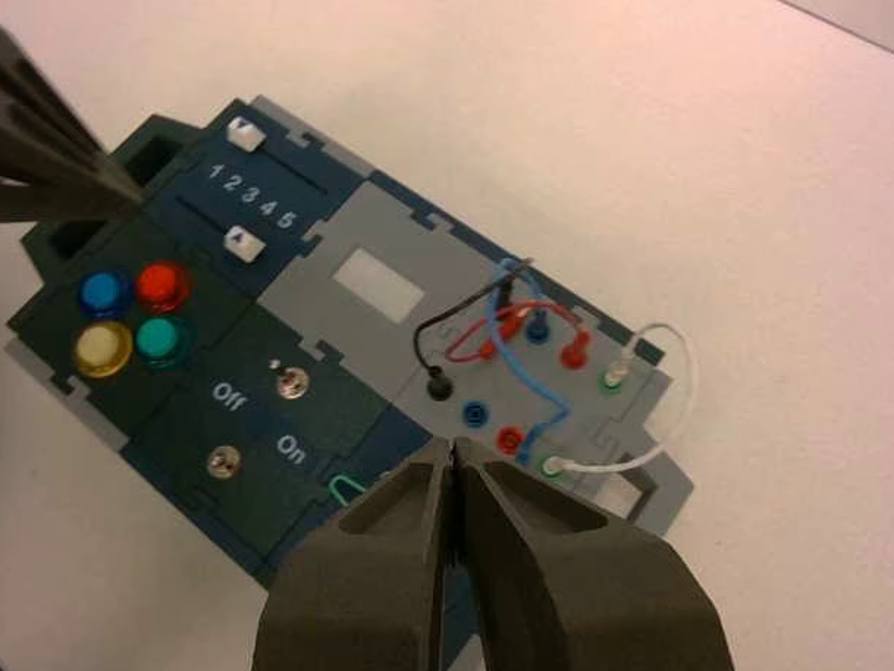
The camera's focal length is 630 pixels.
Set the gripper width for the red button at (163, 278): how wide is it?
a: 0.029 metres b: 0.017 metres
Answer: a
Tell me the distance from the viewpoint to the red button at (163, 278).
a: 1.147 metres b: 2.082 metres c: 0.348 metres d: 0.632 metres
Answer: c
